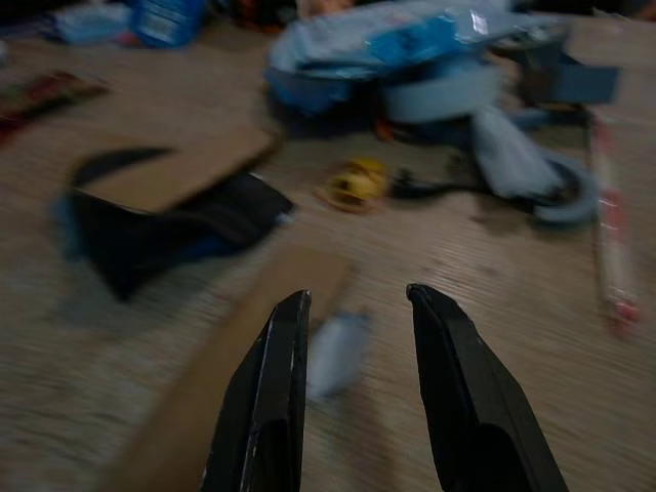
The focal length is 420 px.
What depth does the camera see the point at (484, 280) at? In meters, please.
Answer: About 0.200 meters.
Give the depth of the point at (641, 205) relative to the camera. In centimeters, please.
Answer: About 23.6 centimeters.
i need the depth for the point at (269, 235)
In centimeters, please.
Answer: About 22.4 centimeters.
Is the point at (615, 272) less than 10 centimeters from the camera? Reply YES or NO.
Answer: NO.
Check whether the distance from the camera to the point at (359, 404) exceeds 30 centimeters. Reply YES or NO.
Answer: NO.
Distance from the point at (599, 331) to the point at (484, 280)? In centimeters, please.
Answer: About 5.0 centimeters.
